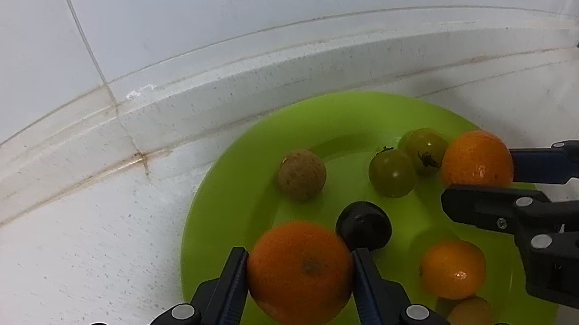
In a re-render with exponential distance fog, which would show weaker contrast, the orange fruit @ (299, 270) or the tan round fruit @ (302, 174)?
The tan round fruit.
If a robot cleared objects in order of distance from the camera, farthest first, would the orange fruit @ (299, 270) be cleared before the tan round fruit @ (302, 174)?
No.
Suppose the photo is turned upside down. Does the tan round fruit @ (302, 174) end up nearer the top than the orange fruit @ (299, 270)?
No.
